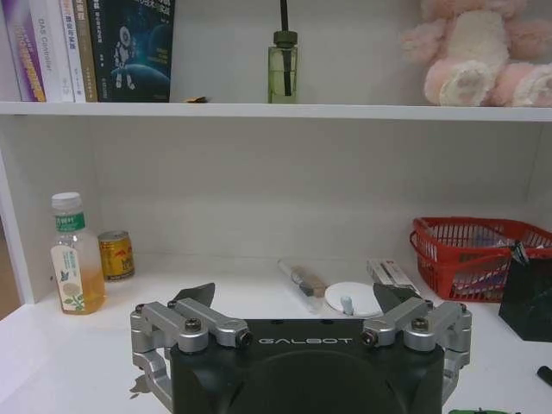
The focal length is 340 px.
**Verify: pixel (45, 359) has smaller depth from the camera than pixel (276, 133).**
yep

**is pixel (353, 84) more distant from the lens than pixel (57, 65)**
yep

**What's the z-distance of pixel (321, 223) from the camera? (Unit: mm)**
778 mm

**Looking at this photo, what's the depth of pixel (11, 224)? (Unit: mm)**
558 mm

**Depth of pixel (267, 107) from the viewer? (Unit: mm)**
482 mm

**how far is it pixel (57, 65) to pixel (321, 223)
(Unit: mm)**
574 mm

**what is distance between pixel (353, 84) and pixel (11, 224)
(Unit: mm)**
672 mm

